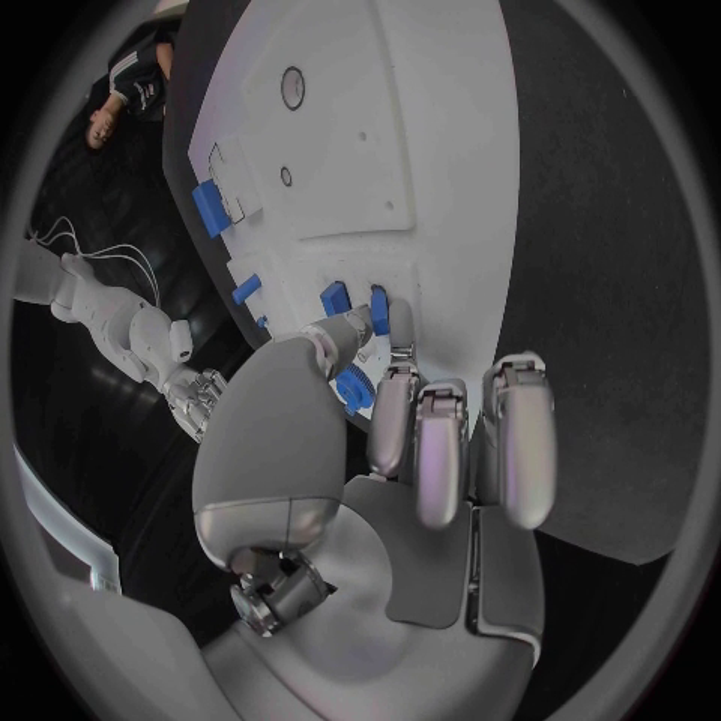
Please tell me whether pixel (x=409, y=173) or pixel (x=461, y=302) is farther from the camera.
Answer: pixel (x=461, y=302)
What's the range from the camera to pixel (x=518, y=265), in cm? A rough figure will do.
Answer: approx. 8 cm
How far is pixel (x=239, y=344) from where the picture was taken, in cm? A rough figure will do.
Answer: approx. 118 cm
